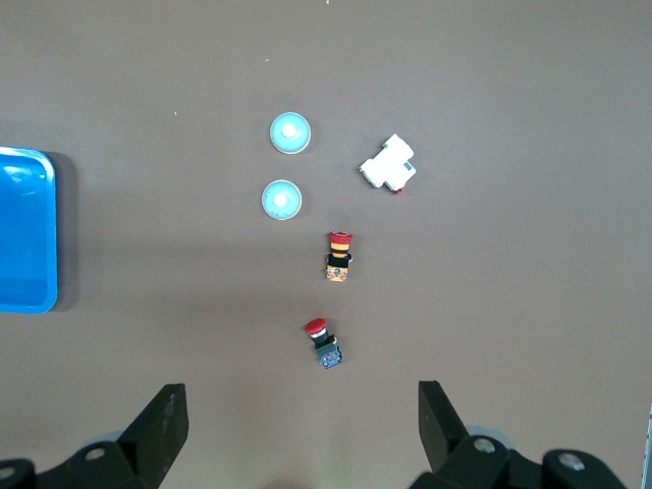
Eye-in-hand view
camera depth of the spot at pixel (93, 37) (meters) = 0.605
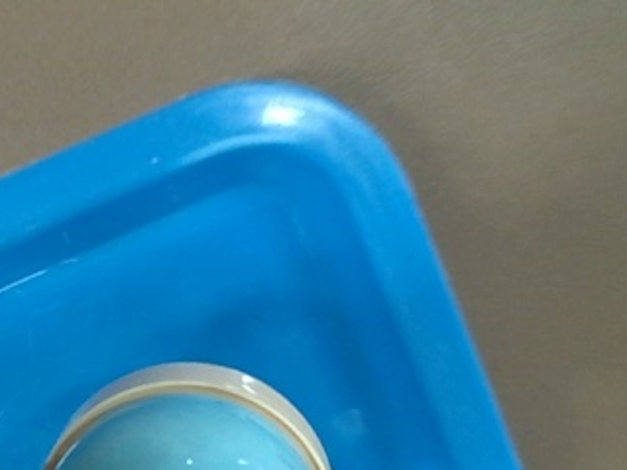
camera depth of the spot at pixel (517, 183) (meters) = 0.208
